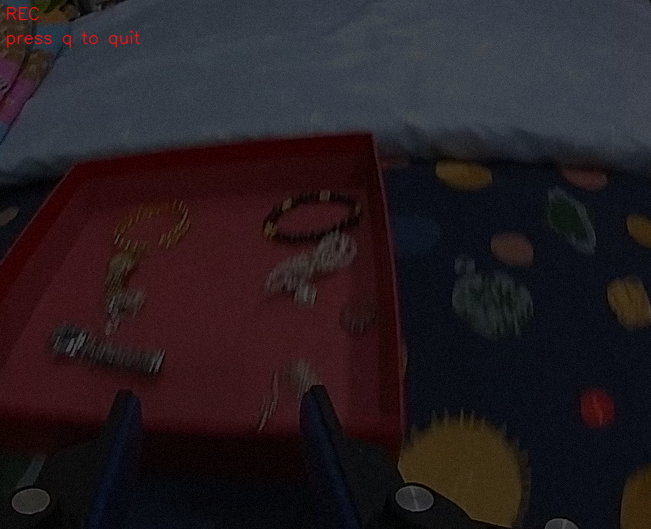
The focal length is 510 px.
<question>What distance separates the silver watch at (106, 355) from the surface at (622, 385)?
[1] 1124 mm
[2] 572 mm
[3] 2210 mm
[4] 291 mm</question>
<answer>4</answer>
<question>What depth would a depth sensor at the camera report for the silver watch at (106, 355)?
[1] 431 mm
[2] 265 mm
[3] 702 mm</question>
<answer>2</answer>
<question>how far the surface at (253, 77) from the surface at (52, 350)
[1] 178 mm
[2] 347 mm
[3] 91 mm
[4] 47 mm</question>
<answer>2</answer>
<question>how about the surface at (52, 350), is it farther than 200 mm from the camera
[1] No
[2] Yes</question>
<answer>2</answer>
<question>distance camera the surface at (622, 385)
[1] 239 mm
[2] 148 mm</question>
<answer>1</answer>
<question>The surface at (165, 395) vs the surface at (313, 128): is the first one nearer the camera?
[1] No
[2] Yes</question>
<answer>2</answer>
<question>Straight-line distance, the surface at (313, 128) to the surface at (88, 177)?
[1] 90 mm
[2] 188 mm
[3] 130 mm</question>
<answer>2</answer>
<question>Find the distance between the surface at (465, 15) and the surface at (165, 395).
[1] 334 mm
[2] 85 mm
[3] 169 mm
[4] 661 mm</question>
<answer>4</answer>
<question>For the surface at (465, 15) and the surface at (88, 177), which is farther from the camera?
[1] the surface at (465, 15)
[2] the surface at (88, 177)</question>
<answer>1</answer>
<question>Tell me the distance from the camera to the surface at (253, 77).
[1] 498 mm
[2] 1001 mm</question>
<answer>1</answer>
